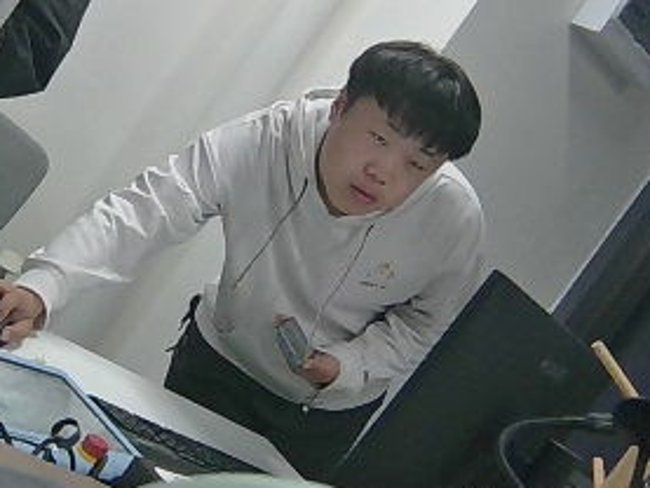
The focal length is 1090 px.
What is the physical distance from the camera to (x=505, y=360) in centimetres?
123.5

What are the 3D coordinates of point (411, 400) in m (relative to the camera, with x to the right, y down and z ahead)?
(0.085, 0.156, 1.139)

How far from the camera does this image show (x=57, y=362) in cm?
150.5

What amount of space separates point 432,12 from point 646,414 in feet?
6.876

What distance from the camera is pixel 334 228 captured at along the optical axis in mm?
1754

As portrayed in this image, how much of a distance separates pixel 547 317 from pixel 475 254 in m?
0.581

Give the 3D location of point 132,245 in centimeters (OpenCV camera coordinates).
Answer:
(-29.8, 0.3, 168.2)

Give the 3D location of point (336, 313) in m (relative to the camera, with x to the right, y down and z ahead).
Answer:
(0.018, 0.114, 1.834)

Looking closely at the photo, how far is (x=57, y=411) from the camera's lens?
123.5cm

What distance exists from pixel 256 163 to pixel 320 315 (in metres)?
0.277

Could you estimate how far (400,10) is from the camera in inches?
108.64

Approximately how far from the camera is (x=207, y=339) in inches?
76.41

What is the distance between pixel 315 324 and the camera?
1846mm

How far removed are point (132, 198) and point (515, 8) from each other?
137.0 cm

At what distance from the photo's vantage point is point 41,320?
152.7 cm

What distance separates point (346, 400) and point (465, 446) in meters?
0.661

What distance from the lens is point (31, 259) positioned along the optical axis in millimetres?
1581

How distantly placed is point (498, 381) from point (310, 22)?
173.3cm
